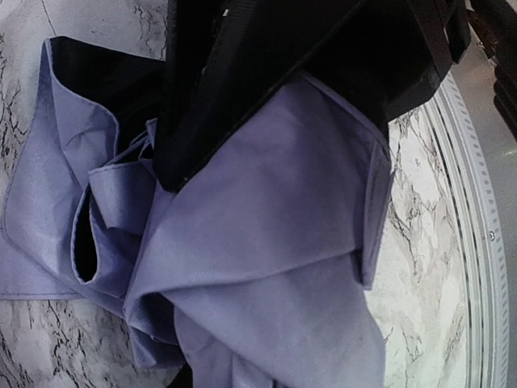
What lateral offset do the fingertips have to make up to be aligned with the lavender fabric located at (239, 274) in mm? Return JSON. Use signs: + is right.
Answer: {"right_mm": -6}
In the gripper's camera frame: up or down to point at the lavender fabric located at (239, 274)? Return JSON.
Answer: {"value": "up"}
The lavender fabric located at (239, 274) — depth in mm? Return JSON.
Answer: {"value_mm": 51}
